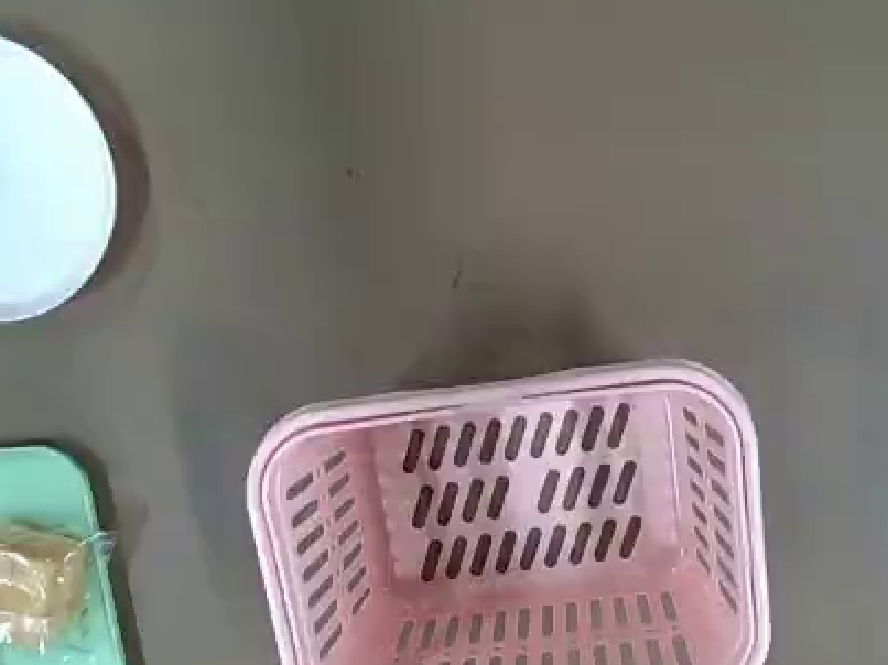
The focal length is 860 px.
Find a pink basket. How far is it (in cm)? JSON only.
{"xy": [512, 556], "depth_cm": 62.5}
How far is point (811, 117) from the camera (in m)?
0.551
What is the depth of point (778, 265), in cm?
57.2
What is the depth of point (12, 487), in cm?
62.1
